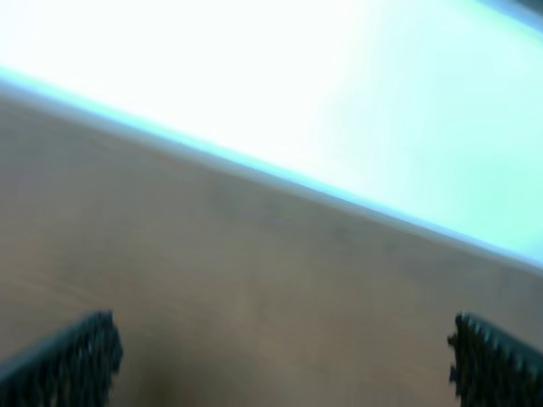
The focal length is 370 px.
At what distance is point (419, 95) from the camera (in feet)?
1.81

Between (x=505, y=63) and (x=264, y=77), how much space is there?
0.36m

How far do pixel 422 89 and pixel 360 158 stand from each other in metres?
0.14

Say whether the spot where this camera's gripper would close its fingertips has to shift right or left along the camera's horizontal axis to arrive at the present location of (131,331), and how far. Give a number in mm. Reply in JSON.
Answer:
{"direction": "left", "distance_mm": 129}

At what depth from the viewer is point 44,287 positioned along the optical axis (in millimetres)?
341

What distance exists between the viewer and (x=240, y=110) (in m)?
0.58

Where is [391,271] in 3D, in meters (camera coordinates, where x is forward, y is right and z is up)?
(0.544, 0.182, -0.103)

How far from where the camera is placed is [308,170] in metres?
0.63

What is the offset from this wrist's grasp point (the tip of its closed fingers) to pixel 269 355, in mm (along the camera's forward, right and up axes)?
(266, -6, -116)

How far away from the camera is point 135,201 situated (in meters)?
0.47

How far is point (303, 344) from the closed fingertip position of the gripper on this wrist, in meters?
0.31

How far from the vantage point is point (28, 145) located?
491 mm

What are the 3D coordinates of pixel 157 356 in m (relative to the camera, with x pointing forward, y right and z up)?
(0.324, -0.098, -0.133)

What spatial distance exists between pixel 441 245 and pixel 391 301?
241mm

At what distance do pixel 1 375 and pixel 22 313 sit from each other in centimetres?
30.3

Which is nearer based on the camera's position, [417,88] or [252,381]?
[252,381]

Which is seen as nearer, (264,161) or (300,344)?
(300,344)

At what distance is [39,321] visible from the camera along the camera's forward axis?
12.38 inches

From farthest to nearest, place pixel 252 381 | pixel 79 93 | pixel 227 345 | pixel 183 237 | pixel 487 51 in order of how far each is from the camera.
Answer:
pixel 79 93, pixel 487 51, pixel 183 237, pixel 227 345, pixel 252 381

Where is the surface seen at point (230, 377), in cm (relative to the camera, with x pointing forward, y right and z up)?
(33.0, -3.6, -15.5)

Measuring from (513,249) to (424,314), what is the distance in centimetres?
35.9

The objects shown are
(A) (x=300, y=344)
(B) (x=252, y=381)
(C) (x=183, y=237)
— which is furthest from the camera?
(C) (x=183, y=237)

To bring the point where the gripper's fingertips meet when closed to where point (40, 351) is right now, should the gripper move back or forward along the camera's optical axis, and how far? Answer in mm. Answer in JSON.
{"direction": "back", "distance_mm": 21}

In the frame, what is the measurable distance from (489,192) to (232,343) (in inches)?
21.22

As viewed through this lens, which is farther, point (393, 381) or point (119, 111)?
point (119, 111)

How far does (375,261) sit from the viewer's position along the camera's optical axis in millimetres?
551

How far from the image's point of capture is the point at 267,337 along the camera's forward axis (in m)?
0.38
